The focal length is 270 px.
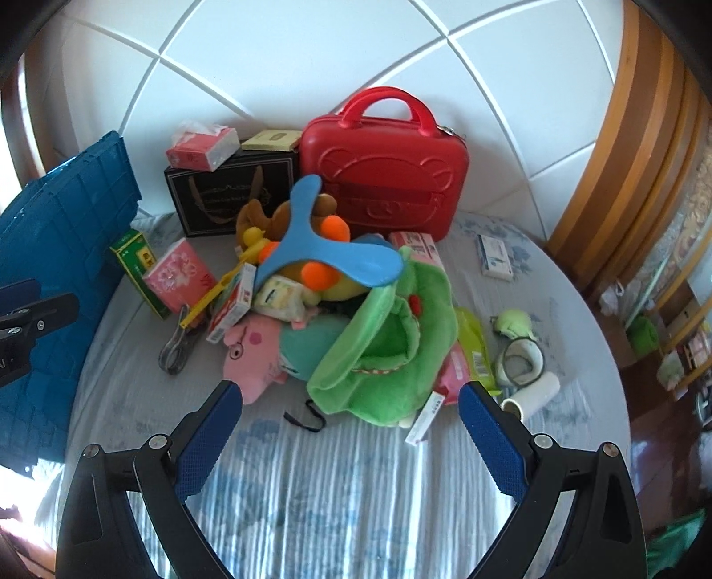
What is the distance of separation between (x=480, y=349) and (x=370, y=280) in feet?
0.715

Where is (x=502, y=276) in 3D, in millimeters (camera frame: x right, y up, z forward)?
(312, 57, 507)

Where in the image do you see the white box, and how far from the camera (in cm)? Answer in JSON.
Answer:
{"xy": [494, 263], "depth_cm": 51.7}

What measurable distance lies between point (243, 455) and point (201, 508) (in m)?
0.103

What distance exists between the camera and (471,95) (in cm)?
41.3

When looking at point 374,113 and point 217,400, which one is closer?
point 217,400

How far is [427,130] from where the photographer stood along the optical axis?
1.232 feet

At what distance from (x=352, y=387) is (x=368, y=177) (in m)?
0.331

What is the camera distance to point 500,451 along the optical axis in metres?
0.072

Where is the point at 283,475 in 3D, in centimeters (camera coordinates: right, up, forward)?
(-8.6, -21.4, 28.6)

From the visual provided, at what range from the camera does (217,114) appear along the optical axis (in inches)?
17.22

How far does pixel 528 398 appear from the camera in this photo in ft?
1.039

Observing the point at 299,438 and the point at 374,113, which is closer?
the point at 299,438

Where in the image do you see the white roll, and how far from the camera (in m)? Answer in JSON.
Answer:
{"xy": [529, 395], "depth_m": 0.319}

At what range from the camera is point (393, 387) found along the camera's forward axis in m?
0.321

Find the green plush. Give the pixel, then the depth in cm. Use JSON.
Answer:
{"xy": [387, 348], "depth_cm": 32.6}

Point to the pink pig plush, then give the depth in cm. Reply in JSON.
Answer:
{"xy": [253, 355], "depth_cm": 31.9}

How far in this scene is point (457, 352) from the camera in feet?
1.136

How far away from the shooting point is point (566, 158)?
484mm

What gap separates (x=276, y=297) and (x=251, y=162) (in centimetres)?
28.4

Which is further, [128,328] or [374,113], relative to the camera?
[374,113]
